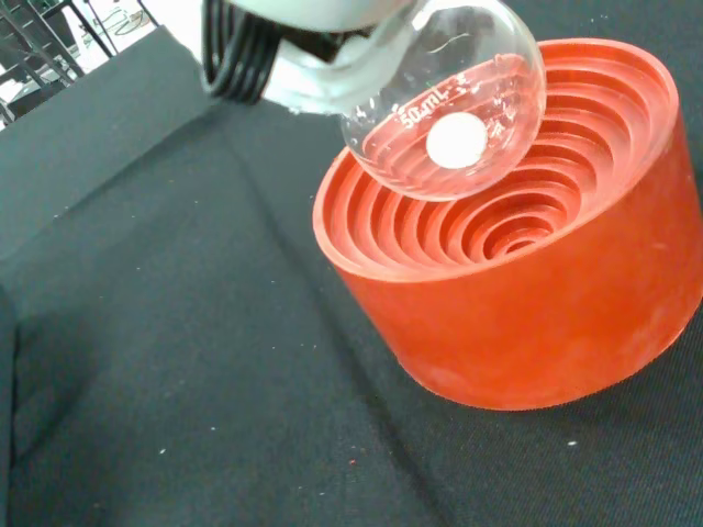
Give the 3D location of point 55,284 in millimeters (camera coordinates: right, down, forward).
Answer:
(-151, 10, 342)

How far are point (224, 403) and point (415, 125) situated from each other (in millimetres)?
114

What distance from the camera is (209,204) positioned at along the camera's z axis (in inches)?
13.02

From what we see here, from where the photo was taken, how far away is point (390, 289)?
0.151 meters

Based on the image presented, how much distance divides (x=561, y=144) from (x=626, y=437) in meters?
0.080

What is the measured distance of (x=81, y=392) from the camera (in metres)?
0.261

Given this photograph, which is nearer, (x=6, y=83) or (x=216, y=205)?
(x=216, y=205)

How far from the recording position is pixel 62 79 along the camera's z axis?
265.3 cm

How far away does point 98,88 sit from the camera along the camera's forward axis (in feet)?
1.966

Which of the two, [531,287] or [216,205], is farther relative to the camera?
[216,205]

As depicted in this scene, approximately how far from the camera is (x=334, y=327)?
22.2cm

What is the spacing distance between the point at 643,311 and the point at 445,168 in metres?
0.055

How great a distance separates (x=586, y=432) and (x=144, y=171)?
1.047 ft

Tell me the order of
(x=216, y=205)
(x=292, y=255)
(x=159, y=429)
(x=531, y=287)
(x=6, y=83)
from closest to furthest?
(x=531, y=287)
(x=159, y=429)
(x=292, y=255)
(x=216, y=205)
(x=6, y=83)

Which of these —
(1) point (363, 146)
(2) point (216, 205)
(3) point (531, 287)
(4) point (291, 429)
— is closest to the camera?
(3) point (531, 287)

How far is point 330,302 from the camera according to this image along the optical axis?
233 mm

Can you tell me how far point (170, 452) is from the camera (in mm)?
214

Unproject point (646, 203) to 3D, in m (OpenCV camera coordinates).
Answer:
(0.060, -0.013, 0.138)

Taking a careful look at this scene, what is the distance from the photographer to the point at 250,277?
0.874 ft

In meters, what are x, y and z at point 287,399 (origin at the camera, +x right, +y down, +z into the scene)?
(-0.021, 0.042, 0.208)

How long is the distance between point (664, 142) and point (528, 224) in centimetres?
6.0

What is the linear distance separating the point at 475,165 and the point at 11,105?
2847 mm

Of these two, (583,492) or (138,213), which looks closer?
(583,492)
